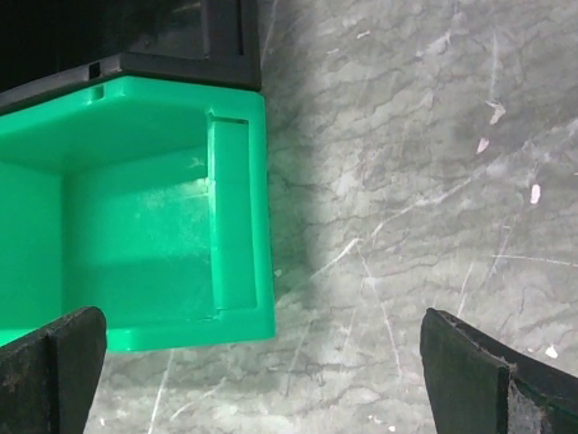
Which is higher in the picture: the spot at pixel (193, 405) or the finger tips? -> In the picture, the finger tips appear higher than the spot at pixel (193, 405).
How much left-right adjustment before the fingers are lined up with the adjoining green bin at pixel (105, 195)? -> Probably 108 mm left.
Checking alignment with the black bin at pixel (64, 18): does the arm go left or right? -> left
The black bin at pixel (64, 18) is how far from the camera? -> Estimated at 376 mm.
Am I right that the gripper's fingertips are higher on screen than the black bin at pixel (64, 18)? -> No.
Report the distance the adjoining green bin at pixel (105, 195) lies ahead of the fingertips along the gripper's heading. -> Roughly 171 mm ahead of the tips.
